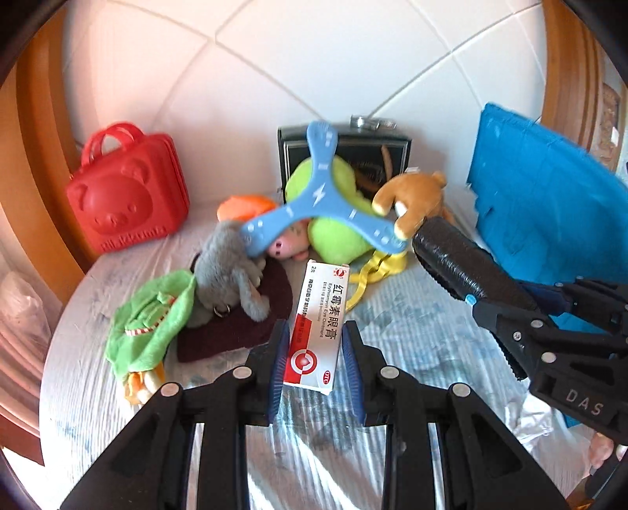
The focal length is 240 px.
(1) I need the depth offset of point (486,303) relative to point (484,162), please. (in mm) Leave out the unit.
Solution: -239
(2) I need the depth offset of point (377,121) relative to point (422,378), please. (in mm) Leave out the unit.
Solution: 186
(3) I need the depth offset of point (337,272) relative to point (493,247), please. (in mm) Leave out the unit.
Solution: -267
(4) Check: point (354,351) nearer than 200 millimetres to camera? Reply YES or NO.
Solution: YES
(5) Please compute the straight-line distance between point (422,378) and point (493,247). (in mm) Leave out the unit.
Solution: 329
